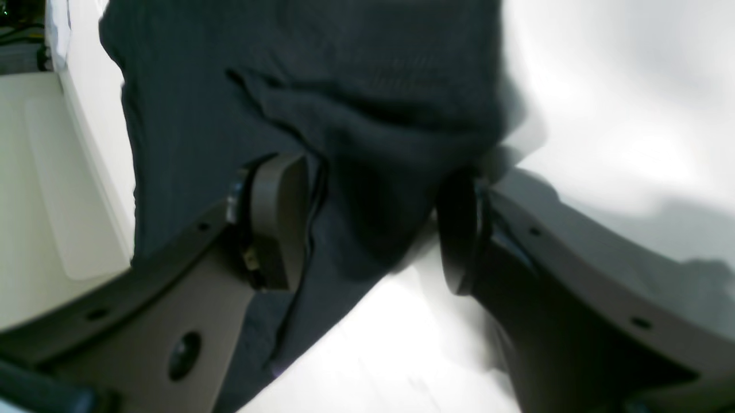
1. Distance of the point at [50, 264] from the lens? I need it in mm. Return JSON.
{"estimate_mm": 644}
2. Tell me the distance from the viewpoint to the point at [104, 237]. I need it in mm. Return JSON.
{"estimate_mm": 713}
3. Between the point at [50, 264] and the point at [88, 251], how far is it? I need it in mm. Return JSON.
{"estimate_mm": 66}
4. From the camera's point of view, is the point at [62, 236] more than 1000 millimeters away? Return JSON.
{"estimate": false}
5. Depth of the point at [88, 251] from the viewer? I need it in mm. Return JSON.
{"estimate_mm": 688}
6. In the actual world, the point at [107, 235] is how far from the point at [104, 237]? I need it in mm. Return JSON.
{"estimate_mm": 6}
